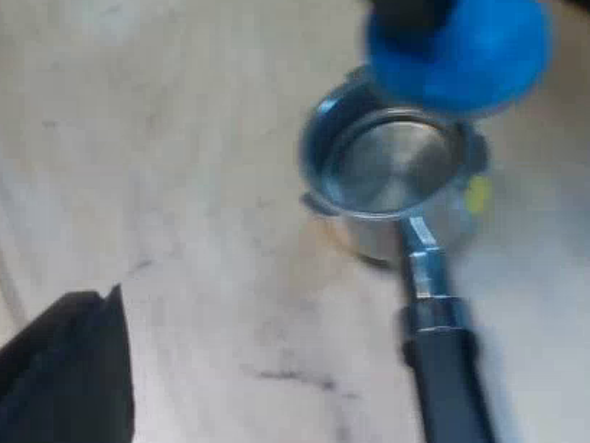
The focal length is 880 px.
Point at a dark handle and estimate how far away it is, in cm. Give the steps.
Location: (440, 355)
Endpoints: (420, 405), (482, 392)
Size in the image = √((482 − 420)² + (405 − 392)²) = 63 px
Actual size ≈ 1.8 cm
Depth = focal length × actual size ÷ size in the image = 880 × 1.8 ÷ 63 = 25.1 cm
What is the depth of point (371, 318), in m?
0.296
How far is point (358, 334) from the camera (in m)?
0.293
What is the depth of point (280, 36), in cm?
36.3
